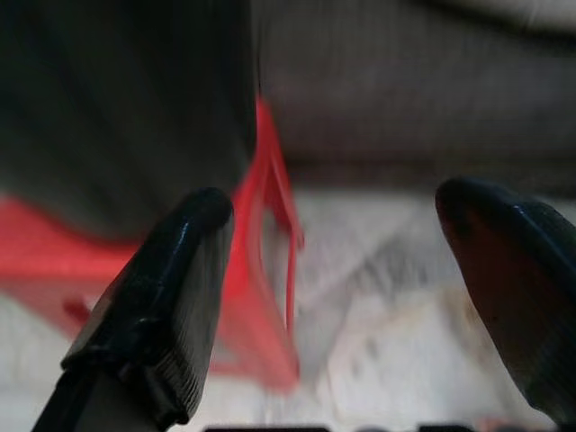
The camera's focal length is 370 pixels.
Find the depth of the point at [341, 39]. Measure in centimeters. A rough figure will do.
54 centimeters
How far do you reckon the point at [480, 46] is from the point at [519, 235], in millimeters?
561 millimeters
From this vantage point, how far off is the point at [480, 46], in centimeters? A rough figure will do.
52 centimeters
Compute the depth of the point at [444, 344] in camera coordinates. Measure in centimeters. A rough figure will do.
71 centimeters
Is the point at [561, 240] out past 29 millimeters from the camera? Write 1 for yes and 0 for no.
1
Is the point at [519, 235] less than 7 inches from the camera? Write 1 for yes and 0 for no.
1
